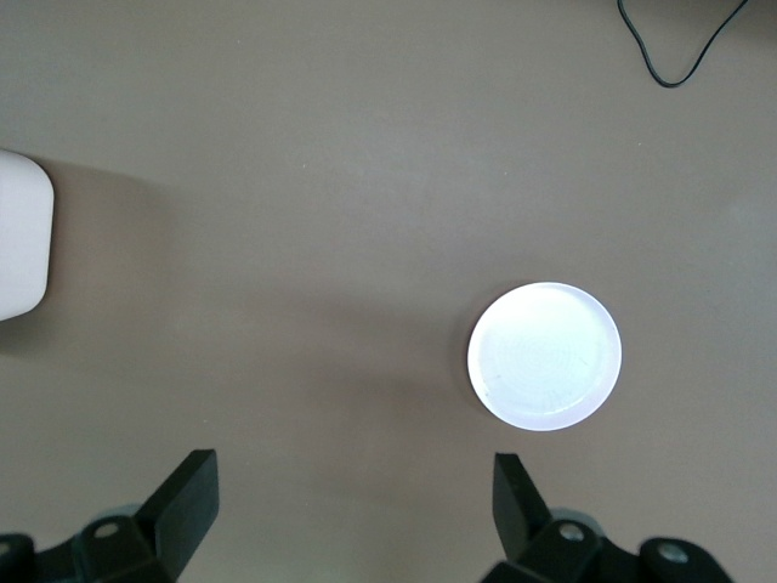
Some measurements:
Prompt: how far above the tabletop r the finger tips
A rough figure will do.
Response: 17 inches.

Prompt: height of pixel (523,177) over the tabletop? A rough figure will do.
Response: 0 inches.

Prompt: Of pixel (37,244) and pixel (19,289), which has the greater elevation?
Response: Pixel (19,289).

